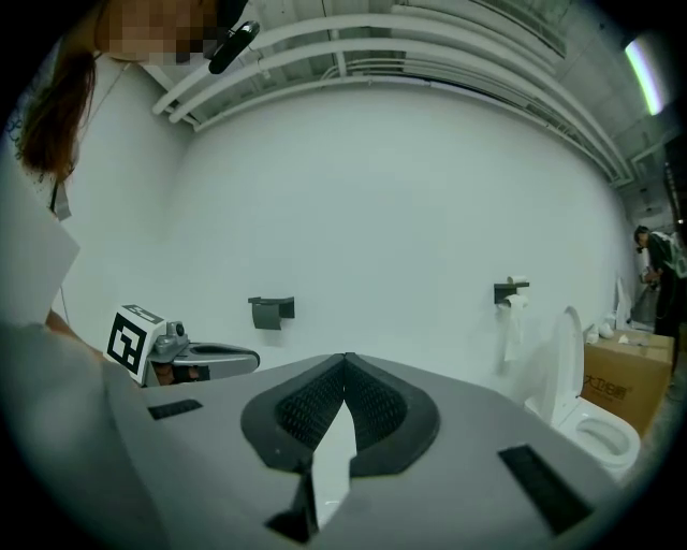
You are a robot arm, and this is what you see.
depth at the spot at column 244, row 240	75.1 centimetres.
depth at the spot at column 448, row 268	64.9 centimetres.
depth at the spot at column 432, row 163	68.1 centimetres.
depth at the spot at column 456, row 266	64.5 centimetres.
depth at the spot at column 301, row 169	74.7 centimetres.
